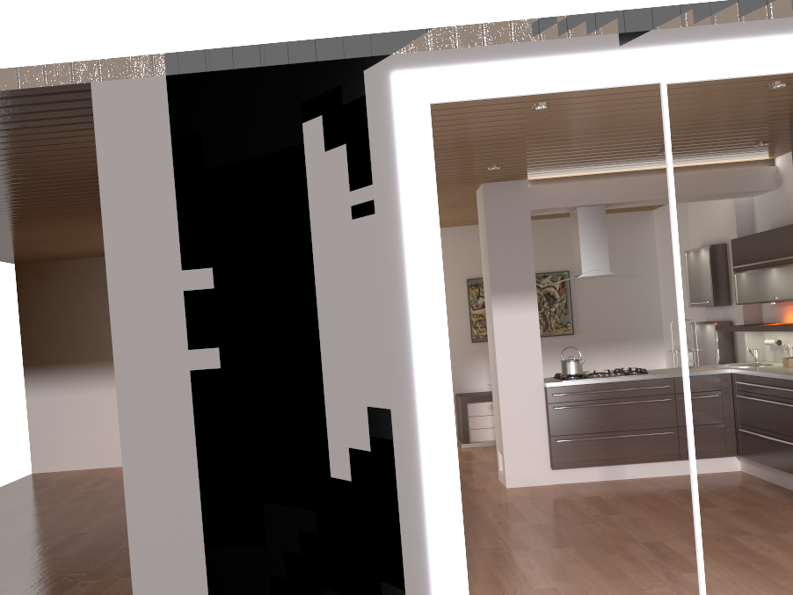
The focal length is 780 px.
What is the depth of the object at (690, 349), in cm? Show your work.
Edge pixels: (688, 335), (691, 367)
Real size ~ 29.5 cm
Size in pixels = sqrt((691 - 688)**2 + (367 - 335)**2) = 32 px
Depth = focal length * real size / size in pixels = 780 * 29.5 / 32 = 719.1 cm
